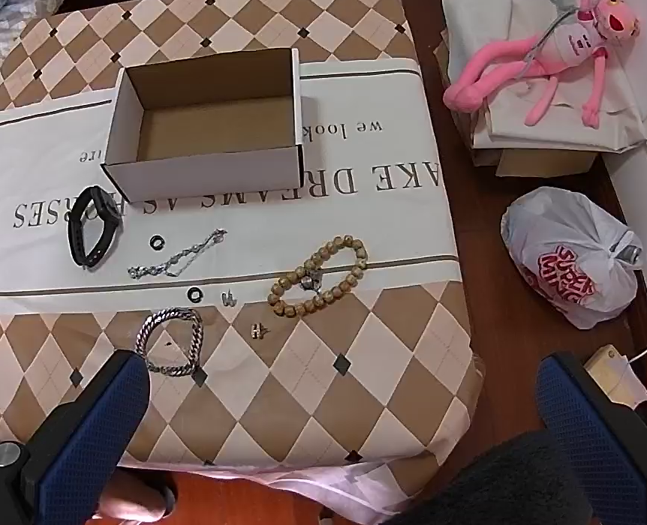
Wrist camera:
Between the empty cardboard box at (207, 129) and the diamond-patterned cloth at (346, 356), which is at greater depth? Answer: The empty cardboard box is the farther one.
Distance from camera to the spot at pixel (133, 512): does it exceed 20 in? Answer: Yep
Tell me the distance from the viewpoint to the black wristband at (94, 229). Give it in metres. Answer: The black wristband at (94, 229) sits about 0.420 m away.
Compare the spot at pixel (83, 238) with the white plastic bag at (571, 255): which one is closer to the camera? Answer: It's the spot at pixel (83, 238).
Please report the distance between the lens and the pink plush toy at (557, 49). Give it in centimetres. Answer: The depth is 75.5 cm.
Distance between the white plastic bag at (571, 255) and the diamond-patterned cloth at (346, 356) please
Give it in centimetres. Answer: They're about 52.2 cm apart.
